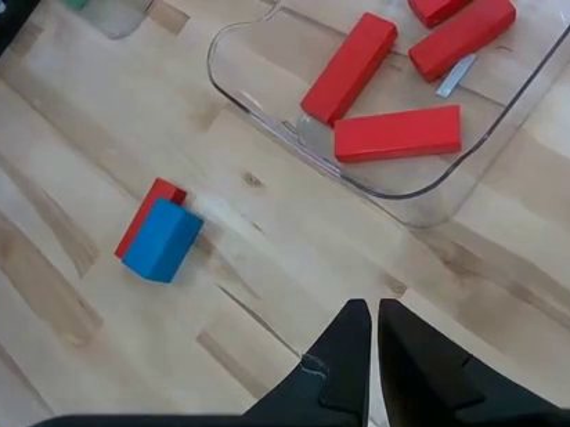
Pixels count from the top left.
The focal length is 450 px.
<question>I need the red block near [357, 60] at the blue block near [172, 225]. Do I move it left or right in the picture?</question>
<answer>left</answer>
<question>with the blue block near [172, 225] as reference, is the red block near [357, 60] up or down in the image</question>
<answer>up</answer>
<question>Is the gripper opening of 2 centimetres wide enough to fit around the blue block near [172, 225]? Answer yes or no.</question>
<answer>no</answer>
